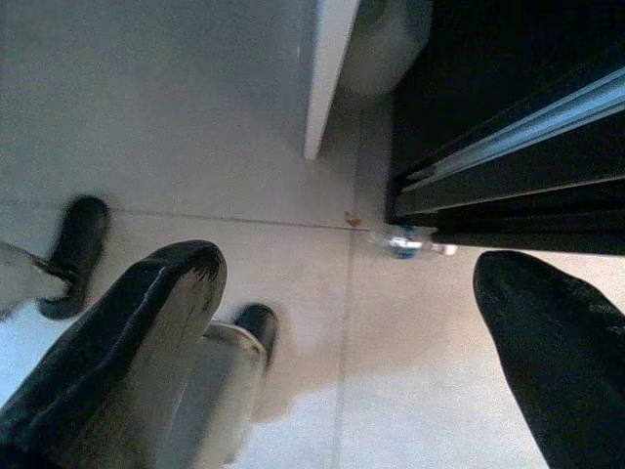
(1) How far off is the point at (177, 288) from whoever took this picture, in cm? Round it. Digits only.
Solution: 7
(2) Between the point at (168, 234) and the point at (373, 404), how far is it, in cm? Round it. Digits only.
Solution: 42
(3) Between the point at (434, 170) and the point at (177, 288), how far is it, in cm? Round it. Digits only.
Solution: 41
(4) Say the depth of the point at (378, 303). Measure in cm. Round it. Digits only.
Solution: 63
